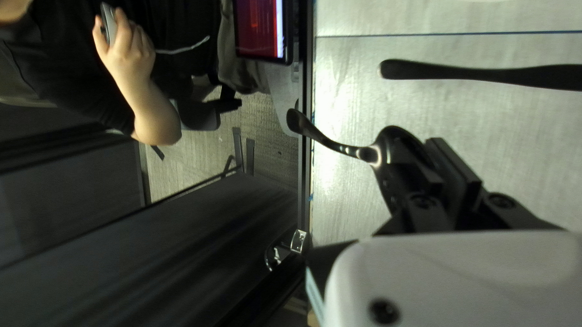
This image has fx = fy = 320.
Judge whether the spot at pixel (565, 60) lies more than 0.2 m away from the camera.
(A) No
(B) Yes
B
